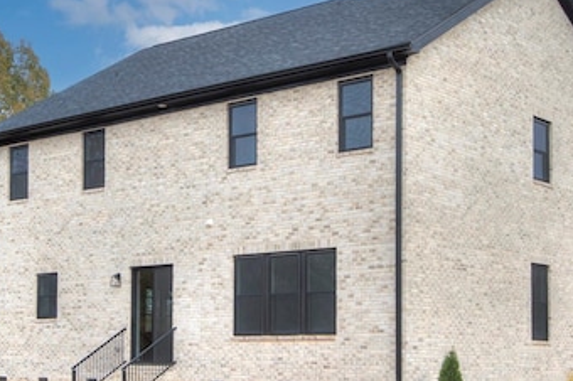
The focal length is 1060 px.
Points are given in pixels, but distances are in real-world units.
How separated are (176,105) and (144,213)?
2.64 meters

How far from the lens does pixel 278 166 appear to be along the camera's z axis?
71.9 ft

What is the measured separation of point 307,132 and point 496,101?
427 cm

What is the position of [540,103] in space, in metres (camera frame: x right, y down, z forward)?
(5.82, -1.99, 24.13)

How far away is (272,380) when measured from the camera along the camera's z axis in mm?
21534

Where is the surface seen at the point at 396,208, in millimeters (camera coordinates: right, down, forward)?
(2052, 329, 19656)

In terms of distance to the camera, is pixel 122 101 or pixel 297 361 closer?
pixel 297 361

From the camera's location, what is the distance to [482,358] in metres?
21.4

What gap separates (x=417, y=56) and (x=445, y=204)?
116 inches

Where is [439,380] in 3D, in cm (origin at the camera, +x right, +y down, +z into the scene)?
(280, 348, 1942)

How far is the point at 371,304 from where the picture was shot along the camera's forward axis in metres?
20.0

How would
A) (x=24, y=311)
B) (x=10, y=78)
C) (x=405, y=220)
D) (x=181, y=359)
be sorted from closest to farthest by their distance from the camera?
(x=405, y=220), (x=181, y=359), (x=24, y=311), (x=10, y=78)

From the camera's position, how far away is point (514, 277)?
22.6m

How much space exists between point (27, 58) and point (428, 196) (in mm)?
25291

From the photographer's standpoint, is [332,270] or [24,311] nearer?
[332,270]

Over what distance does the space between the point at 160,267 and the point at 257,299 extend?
3.20 m

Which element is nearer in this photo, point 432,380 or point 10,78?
point 432,380

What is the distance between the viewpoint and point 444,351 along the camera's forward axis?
2031 centimetres

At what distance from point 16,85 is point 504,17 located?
2295cm

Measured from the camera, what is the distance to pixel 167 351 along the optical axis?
2369 centimetres

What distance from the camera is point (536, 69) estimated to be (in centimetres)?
2409

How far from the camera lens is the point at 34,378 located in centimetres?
2730

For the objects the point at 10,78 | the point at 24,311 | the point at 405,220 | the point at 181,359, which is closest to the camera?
the point at 405,220
